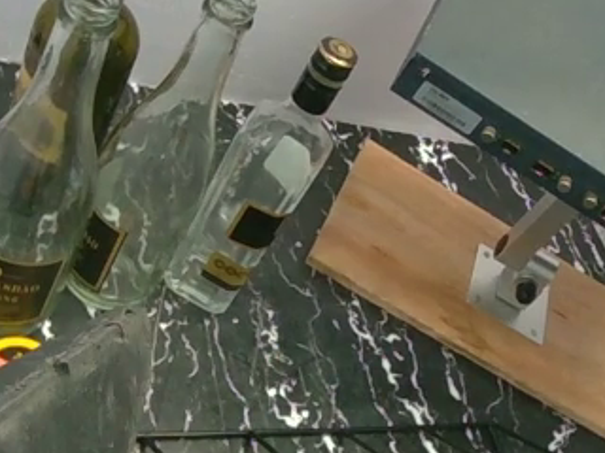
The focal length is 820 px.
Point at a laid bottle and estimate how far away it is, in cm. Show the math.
Pixel: (278, 151)
Edge pixels: (230, 148), (303, 195)
Apparent size = √((303 - 230)² + (195 - 148)²) = 87 px
Actual size ≈ 6.4 cm
Depth = focal length × actual size / apparent size = 820 × 6.4 / 87 = 60.3 cm
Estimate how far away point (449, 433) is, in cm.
77.1
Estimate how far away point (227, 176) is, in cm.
61.7
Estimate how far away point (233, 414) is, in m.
0.669
